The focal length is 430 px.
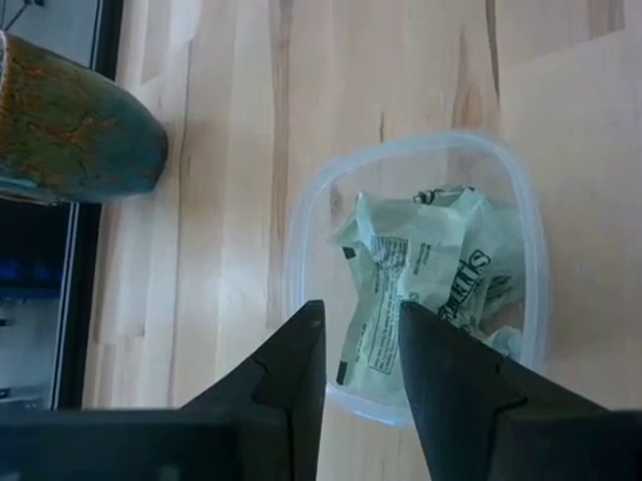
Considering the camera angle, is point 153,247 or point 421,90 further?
point 153,247

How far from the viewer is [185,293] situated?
29.1 centimetres

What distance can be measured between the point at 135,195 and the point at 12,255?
83.69 inches

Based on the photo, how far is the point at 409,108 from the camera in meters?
0.199

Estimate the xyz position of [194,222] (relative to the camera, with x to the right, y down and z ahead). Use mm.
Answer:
(-86, -12, 296)

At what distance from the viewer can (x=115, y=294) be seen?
1.157ft

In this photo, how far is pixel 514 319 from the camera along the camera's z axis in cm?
15.2

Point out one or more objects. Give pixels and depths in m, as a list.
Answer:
- brown-gold mug (51, 120): 0.256 m

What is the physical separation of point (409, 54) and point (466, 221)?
117 millimetres

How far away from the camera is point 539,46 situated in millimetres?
165

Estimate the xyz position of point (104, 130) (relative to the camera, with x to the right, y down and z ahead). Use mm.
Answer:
(-140, -72, 281)

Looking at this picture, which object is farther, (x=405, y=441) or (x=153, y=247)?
(x=153, y=247)

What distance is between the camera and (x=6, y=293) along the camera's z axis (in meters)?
2.027

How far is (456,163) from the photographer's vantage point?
0.180 metres

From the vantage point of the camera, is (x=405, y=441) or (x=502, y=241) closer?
(x=502, y=241)

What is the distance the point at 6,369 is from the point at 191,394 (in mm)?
3180

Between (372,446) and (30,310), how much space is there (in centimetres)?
301.6

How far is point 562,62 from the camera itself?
159mm
